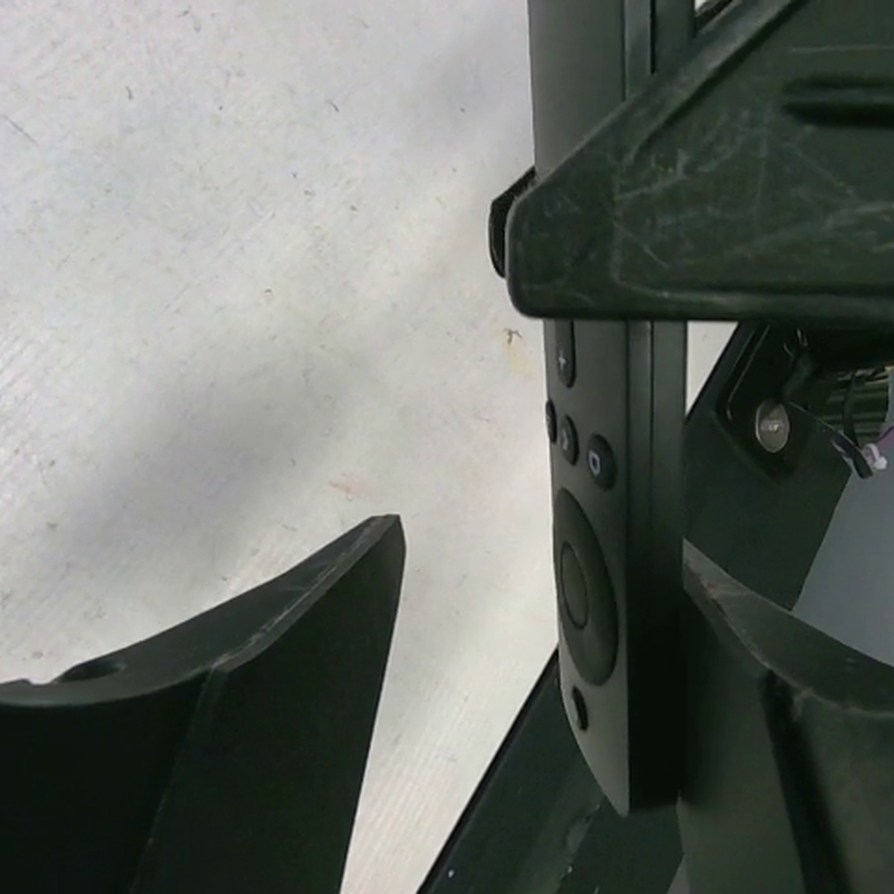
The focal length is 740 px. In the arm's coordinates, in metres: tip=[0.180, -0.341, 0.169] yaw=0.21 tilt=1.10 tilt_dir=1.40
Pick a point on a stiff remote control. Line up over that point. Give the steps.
Stiff remote control: pixel (613, 373)
Going straight down, the gripper lands at: (299, 528)
Gap right in the image ≈ -0.022 m (measured in the arm's xy plane; from this camera angle, the point appears right of the landing spot)
Gap up in the image ≈ 0.023 m
Image right, in the arm's axes = (cos(yaw), sin(yaw)) = (cos(0.21), sin(0.21)) = (0.978, 0.208)
Image up, in the arm's axes = (-sin(yaw), cos(yaw)) = (-0.208, 0.978)
Move = gap right × image right + gap up × image up = -0.022 × (0.978, 0.208) + 0.023 × (-0.208, 0.978) = (-0.026, 0.018) m
New position = tip + move = (0.180, -0.341) + (-0.026, 0.018) = (0.154, -0.323) m
Distance to move = √((-0.026)² + 0.018²) = 0.032 m
Lined up to begin with (within 0.02 m)? 0.032 ≥ 0.02, so no
